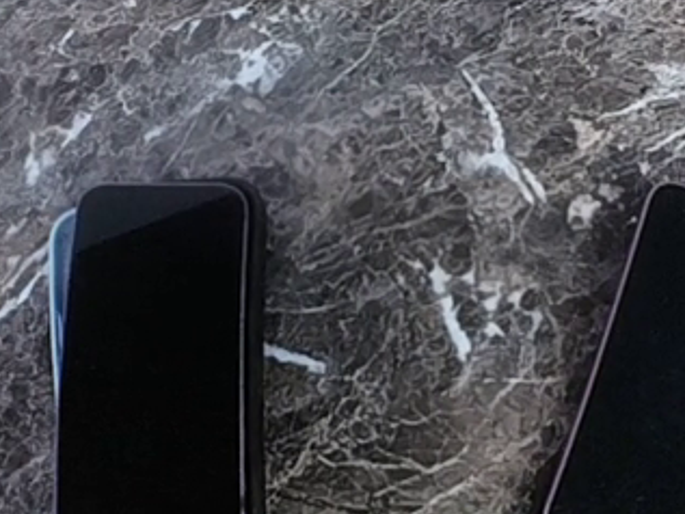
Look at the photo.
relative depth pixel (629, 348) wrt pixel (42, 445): -3.8 cm.
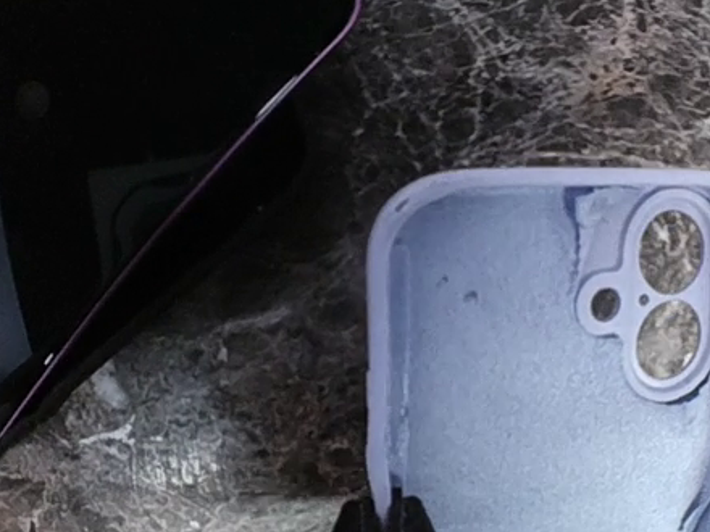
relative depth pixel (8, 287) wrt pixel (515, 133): -2.3 cm.
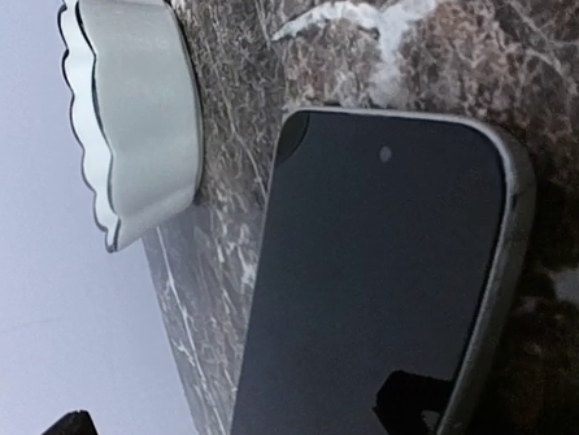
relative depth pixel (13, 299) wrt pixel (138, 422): -7.3 cm.
